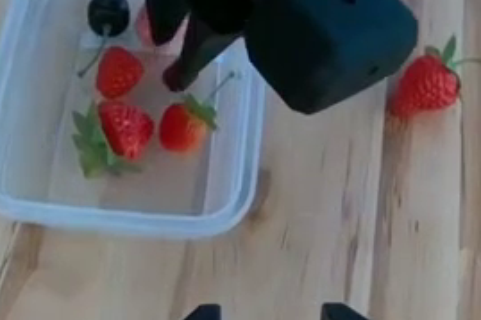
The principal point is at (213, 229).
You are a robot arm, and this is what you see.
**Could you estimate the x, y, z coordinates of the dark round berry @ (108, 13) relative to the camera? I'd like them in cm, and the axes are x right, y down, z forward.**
(-6.1, -12.2, 32.2)

